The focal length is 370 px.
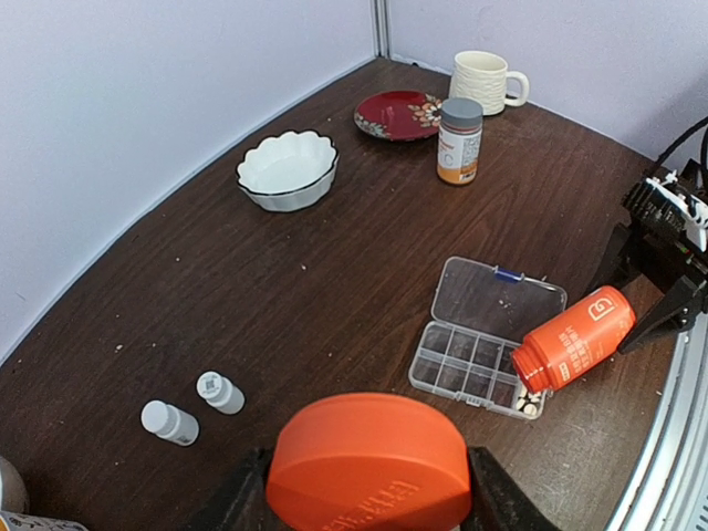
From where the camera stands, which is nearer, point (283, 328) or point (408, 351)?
point (408, 351)

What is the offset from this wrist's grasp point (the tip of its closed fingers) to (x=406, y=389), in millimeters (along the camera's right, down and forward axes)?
(38, 52, 240)

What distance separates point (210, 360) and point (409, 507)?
0.341 m

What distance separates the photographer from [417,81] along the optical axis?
2.170 ft

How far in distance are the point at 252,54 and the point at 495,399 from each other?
2.059ft

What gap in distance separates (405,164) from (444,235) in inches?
5.56

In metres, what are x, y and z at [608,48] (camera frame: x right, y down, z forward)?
(0.418, -0.391, 0.458)

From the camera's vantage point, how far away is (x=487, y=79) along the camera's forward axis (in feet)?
1.684

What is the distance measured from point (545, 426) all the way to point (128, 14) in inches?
27.48

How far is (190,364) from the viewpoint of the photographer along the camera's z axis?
36.4 centimetres

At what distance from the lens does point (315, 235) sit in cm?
44.9

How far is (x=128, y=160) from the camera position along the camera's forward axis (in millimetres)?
468

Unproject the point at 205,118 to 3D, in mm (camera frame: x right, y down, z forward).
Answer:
(-262, -260, 539)

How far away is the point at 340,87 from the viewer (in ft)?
2.194

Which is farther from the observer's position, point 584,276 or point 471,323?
point 584,276

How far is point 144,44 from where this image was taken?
393mm

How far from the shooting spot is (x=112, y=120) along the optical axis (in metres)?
0.415

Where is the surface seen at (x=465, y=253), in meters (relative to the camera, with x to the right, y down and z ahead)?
(0.115, -0.026, 0.414)

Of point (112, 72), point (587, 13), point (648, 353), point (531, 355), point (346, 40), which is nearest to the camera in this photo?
point (531, 355)

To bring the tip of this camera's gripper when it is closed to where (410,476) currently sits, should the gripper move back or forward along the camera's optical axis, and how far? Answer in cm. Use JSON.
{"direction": "back", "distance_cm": 2.3}

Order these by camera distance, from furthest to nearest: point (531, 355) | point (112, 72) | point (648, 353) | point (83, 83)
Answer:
point (112, 72), point (83, 83), point (648, 353), point (531, 355)

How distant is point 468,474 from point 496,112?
623mm

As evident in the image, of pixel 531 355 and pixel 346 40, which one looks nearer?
pixel 531 355

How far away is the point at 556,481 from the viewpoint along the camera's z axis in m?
0.266

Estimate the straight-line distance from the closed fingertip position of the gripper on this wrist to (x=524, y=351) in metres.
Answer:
0.213

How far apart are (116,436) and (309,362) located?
0.777 ft

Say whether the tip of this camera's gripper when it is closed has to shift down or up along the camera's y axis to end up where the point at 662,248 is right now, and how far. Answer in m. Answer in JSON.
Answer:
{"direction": "up", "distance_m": 0.075}
